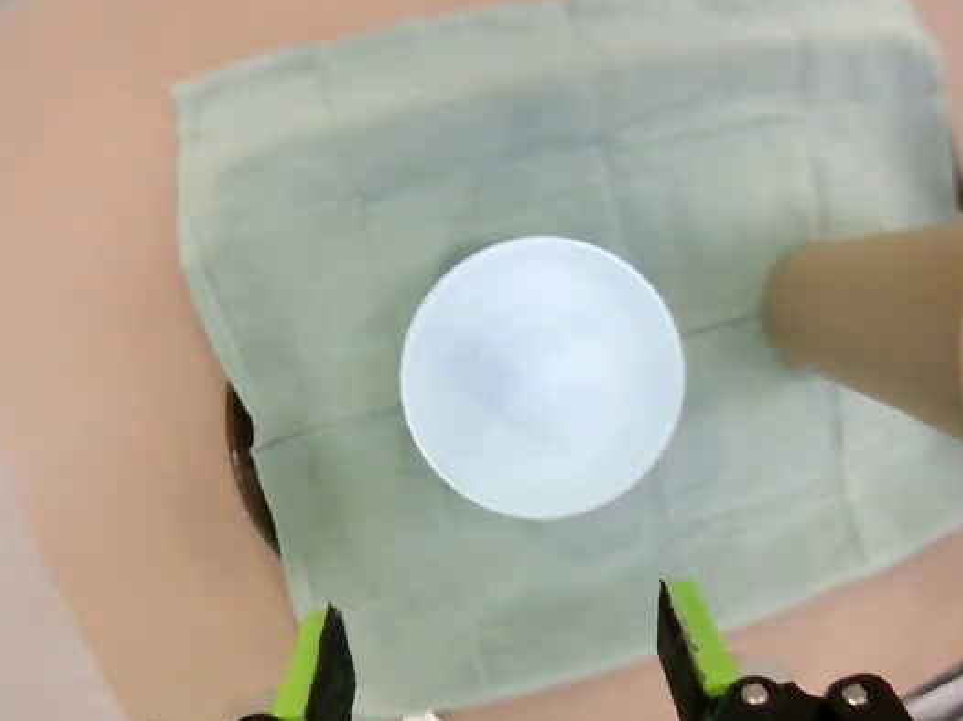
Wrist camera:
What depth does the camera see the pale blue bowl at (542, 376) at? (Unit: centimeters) 28.4
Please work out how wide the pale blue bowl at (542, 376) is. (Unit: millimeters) 115
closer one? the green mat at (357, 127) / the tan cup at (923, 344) tan cup
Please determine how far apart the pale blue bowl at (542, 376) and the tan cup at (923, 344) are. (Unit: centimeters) 15.6
